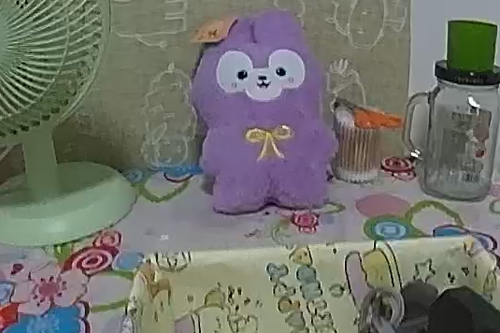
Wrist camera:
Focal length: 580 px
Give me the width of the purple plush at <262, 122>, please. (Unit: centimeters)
13.5 centimeters.

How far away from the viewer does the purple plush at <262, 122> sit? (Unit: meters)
0.564 meters.

